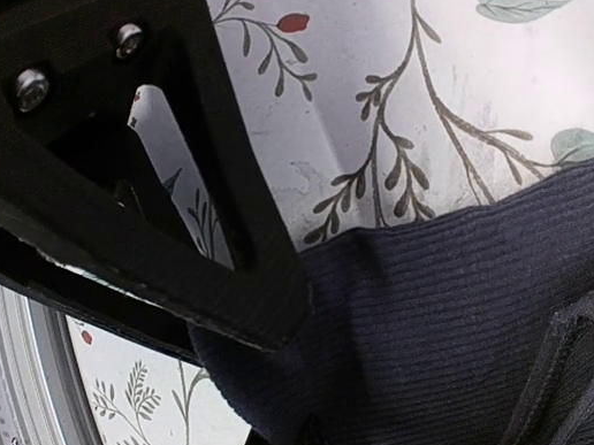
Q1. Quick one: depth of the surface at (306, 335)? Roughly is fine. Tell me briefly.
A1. The distance between the lens and the surface at (306, 335) is 10 cm.

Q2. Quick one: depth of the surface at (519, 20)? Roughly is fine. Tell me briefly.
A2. The distance between the lens and the surface at (519, 20) is 8 cm.

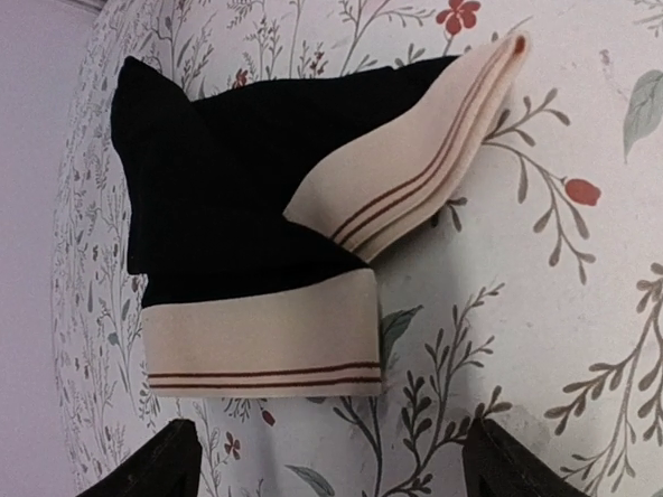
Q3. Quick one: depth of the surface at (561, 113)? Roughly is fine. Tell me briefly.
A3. The distance between the lens and the surface at (561, 113) is 9 cm.

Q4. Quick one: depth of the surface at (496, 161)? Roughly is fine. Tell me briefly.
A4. The distance between the lens and the surface at (496, 161) is 11 cm.

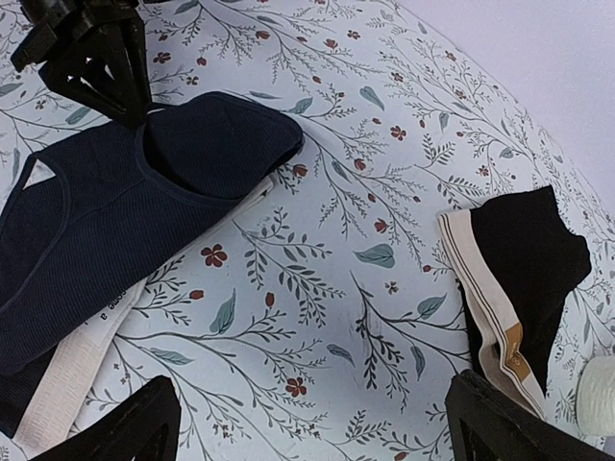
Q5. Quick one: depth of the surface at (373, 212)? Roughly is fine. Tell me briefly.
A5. The distance between the lens and the surface at (373, 212) is 26 cm.

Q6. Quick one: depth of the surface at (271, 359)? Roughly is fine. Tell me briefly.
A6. The distance between the lens and the surface at (271, 359) is 20 cm.

